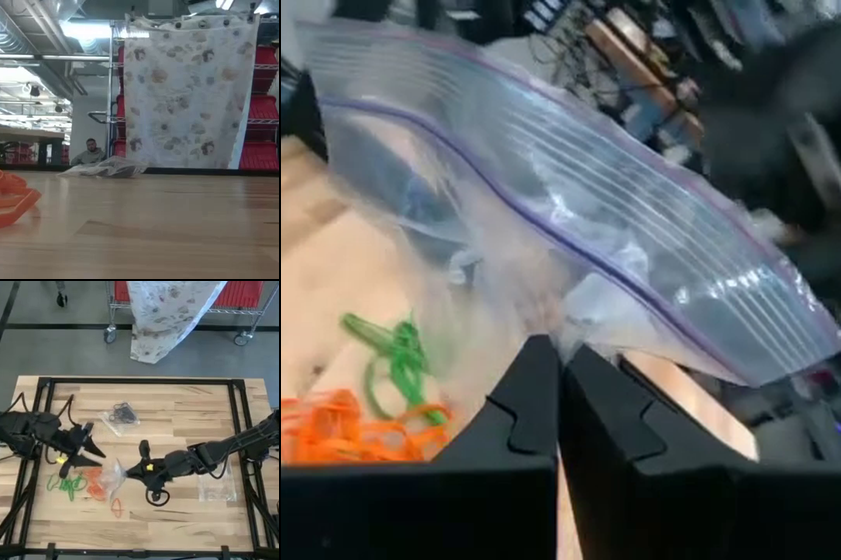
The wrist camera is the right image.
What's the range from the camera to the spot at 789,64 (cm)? about 18.7 cm
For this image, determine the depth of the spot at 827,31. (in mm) about 178 mm
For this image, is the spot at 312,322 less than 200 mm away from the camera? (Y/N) N
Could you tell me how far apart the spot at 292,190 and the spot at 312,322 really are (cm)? about 14.8 cm
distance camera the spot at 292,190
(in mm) about 453 mm
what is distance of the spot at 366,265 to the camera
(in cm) about 46.3 cm
